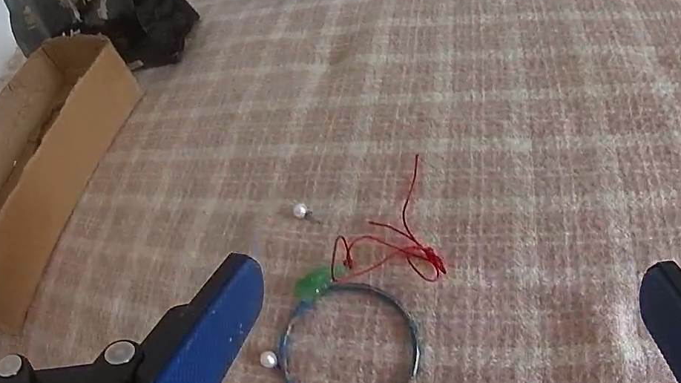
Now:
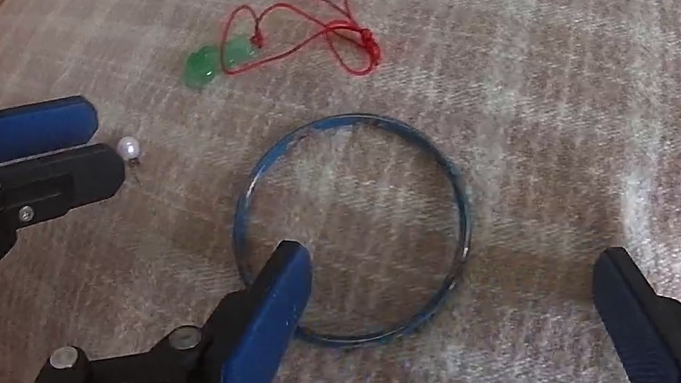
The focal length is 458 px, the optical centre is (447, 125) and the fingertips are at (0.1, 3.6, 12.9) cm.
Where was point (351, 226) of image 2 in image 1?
[451, 377]
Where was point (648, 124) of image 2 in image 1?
[626, 265]
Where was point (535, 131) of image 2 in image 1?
[554, 292]
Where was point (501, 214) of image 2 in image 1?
[544, 347]
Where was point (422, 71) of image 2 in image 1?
[472, 269]
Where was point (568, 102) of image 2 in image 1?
[571, 266]
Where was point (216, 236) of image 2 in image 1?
out of view
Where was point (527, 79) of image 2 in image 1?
[542, 258]
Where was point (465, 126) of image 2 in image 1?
[509, 299]
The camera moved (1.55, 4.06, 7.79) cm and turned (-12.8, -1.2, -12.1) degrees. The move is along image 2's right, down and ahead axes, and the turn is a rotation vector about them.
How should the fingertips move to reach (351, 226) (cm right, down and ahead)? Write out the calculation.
Match in image 1: (451, 377)
Lens distortion: noticeable, but triangulation still works here
Without the rotation = (451, 377) rotated by (12.8, 1.2, 12.1) degrees = (422, 254)
Parallax in x = 422 − 351 = 71 px
Pixels from centre = 422 − 447 = -25 px
Depth = (focal length × move right − pixels from centre × move ahead) / parallax = (458 × 1.55 − (-25) × 7.79) / 71 = (709.9 − (-194.75)) / 71 = 904.65 / 71 = 12.7 cm
Right of the camera ≈ -2.8 cm
Down from the camera ≈ 2.9 cm
From the fingertips = (right, down, depth) − fingertips = (-2.8, 2.9, 12.7) − (0.1, 3.6, 12.9) = (-2.9, -0.7, -0.2) cm
Would closing now pinch that exact spot? maybe
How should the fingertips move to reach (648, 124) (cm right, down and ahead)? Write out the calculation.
Match in image 1: (626, 265)
Lens distortion: too large to triangulate
Estimated depth ≈ 14.1 cm
Right of the camera ≈ 6.7 cm
Down from the camera ≈ -0.1 cm
From the fingertips = (right, down, depth) − fingertips = (6.7, -0.1, 14.1) − (0.1, 3.6, 12.9) = (6.6, -3.7, 1.2) cm
Would closing now pinch that exact spot? no
